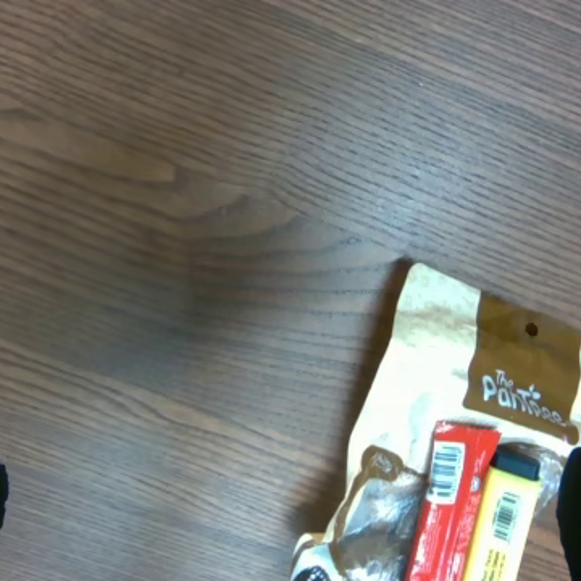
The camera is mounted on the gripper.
Operator: The snack bag seen at (489,365): how far in front of the fingers, along the direction the hand points? Answer in inches.
Robot: 5.9 in
Operator: I need to line up with the snack bag seen at (489,365). How far sideways? Answer in inches.
Robot: right by 4.3 in
